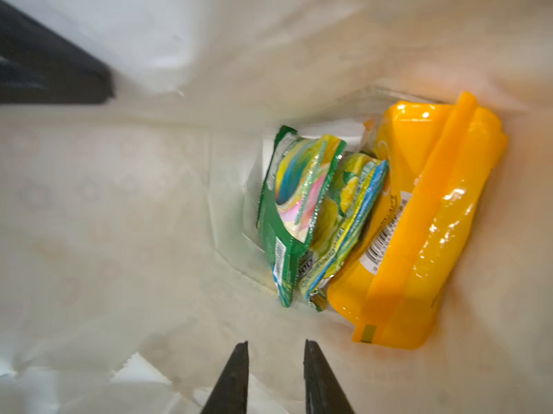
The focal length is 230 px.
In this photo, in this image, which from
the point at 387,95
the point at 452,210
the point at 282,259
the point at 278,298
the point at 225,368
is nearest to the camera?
the point at 225,368

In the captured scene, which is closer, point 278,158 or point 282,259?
point 282,259

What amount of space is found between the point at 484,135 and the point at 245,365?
0.513ft

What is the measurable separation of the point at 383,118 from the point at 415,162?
0.04 metres

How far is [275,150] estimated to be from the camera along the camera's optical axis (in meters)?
0.26

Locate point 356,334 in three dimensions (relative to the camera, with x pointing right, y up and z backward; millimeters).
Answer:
(58, -86, -163)

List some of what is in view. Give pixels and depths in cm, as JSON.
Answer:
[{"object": "bagged snacks", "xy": [289, 215], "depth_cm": 19.9}]

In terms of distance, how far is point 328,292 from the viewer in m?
0.19

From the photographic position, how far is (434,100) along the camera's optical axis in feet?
0.51

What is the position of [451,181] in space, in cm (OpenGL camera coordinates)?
(10.1, 1.3, -13.6)

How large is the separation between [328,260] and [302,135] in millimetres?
124

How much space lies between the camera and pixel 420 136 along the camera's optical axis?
5.68 inches

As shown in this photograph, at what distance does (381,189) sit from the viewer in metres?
0.16

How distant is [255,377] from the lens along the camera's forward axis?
16.9cm

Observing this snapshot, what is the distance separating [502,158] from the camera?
0.14 meters

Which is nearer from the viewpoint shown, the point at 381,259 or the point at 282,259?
the point at 381,259

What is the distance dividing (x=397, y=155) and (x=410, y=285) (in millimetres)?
79

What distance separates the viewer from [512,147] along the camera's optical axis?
13.1cm
